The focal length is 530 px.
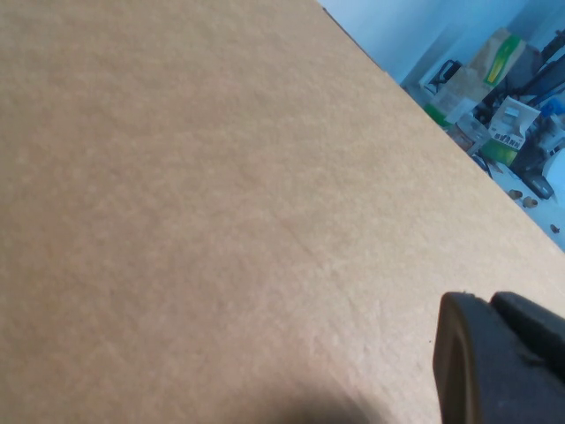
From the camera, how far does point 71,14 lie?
0.512 feet

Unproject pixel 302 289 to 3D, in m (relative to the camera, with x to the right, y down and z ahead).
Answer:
(0.006, 0.018, 0.136)

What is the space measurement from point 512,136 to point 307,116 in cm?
137.6

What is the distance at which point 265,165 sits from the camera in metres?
0.16

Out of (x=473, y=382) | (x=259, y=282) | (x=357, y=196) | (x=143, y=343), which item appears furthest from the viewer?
(x=357, y=196)

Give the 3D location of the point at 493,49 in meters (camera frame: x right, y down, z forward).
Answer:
(0.540, -0.424, 1.344)

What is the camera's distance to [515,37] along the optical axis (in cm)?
134.1

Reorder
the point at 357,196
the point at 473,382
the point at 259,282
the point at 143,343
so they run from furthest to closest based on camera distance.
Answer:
the point at 357,196 > the point at 259,282 > the point at 143,343 > the point at 473,382

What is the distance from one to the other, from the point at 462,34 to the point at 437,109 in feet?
1.08

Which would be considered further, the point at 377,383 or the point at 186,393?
the point at 377,383

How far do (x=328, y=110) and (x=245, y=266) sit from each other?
105mm

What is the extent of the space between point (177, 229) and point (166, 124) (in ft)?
0.12

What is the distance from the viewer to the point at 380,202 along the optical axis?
19.0cm

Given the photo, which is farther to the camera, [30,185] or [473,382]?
[30,185]

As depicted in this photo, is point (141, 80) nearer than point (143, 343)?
No

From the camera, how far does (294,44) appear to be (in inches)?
9.40

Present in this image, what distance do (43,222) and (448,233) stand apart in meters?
0.15

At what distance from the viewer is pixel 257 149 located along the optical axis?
0.17 meters

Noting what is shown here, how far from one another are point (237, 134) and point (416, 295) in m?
0.07

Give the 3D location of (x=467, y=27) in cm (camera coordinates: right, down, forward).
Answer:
(56.3, -56.6, 159.6)

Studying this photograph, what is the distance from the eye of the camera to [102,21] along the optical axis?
0.16m

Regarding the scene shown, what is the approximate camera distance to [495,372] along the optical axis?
82 mm

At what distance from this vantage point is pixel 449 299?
11.3cm
